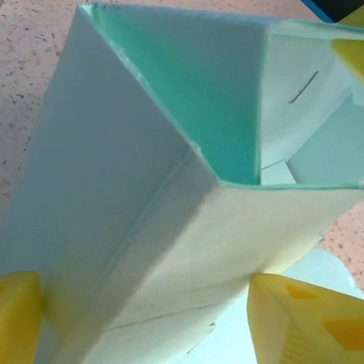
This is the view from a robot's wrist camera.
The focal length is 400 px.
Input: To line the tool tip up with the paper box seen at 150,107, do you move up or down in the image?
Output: It has to go up to point at the paper box seen at 150,107.
